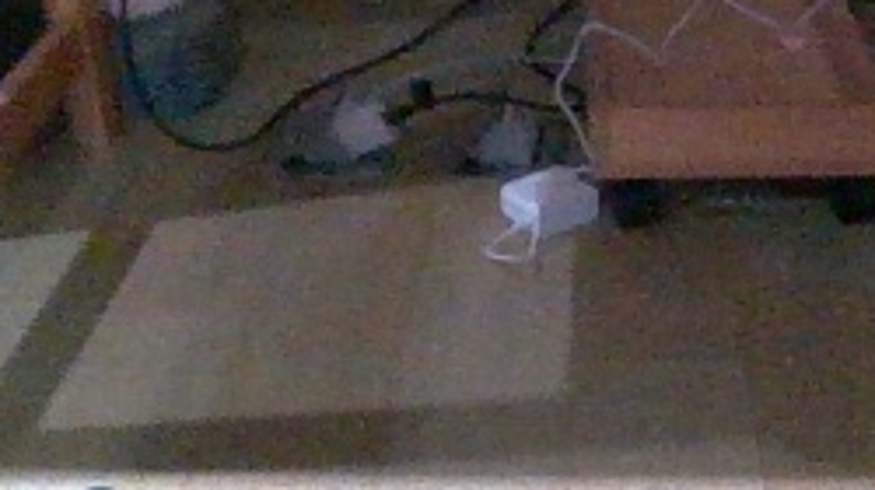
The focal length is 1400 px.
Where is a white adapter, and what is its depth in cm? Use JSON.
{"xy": [551, 201], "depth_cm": 119.5}
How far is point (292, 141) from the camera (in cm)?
131.9
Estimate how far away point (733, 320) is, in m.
1.07
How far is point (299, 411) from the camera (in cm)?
98.2
